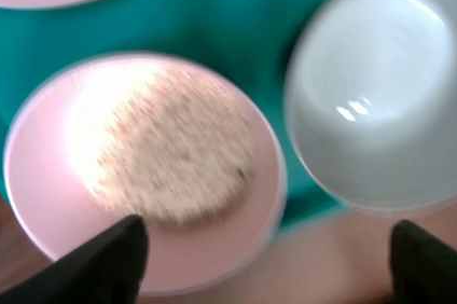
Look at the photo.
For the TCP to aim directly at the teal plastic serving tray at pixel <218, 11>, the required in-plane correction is 0.03 metres to the left and 0.04 metres up.
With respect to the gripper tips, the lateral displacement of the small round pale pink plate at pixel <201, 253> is 0.04 metres to the left.
